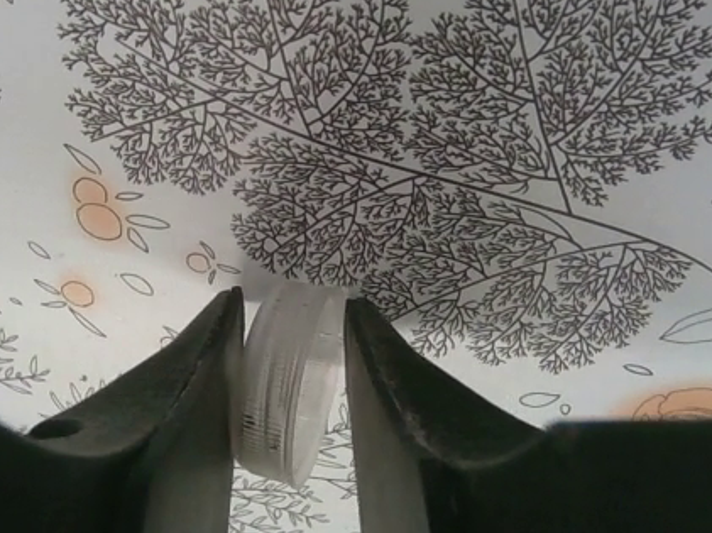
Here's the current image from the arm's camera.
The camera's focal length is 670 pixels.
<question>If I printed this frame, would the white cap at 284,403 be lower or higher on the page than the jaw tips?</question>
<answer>Lower</answer>
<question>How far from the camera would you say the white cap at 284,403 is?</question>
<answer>Approximately 13.4 centimetres</answer>
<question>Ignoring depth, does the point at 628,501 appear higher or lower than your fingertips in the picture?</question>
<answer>Lower</answer>
